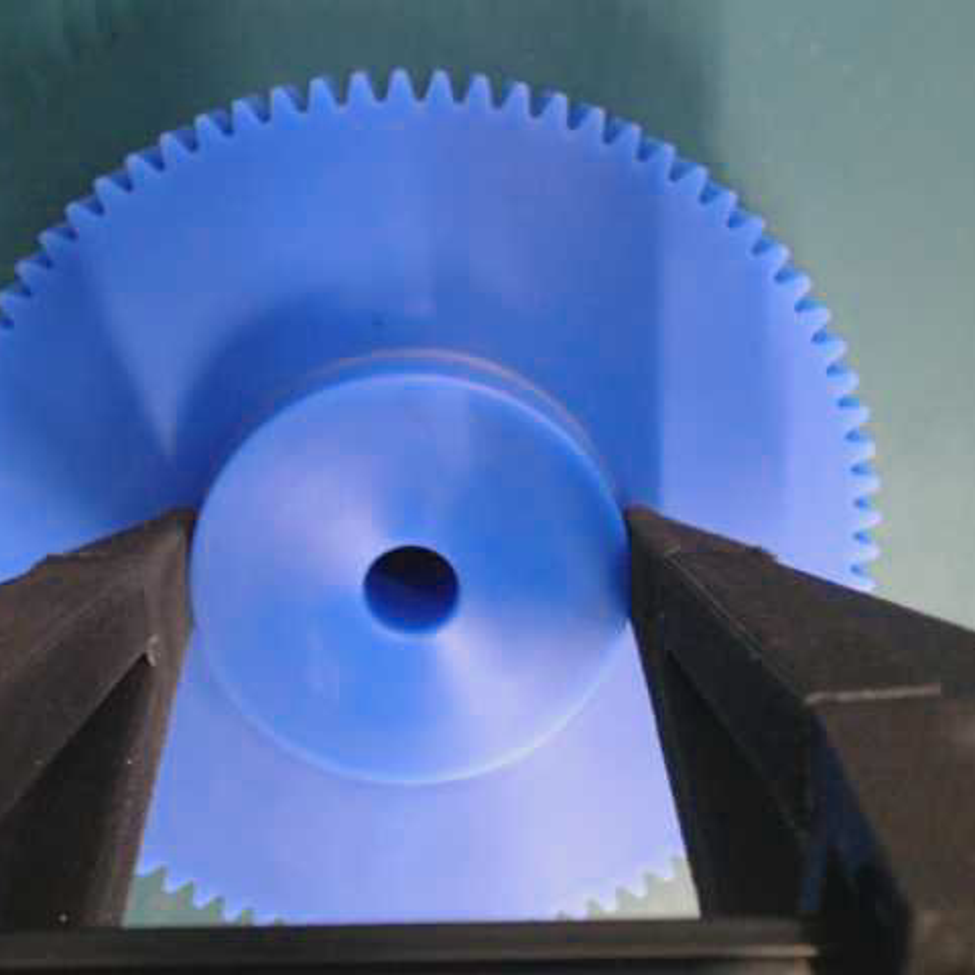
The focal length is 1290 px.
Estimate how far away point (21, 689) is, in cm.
10.8
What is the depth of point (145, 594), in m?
0.146
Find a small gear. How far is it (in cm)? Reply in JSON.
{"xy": [403, 330], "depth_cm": 16.0}
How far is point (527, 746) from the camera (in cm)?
16.2
